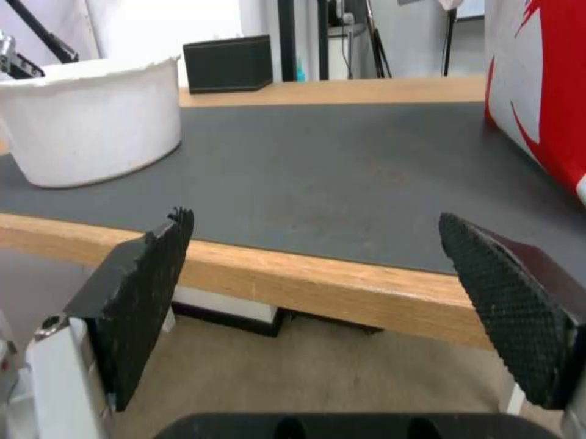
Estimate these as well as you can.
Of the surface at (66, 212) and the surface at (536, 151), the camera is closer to the surface at (536, 151).
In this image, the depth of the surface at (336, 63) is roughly 1819 millimetres.
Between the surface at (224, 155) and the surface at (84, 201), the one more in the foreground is the surface at (84, 201).
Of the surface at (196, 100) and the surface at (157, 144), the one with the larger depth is the surface at (196, 100).
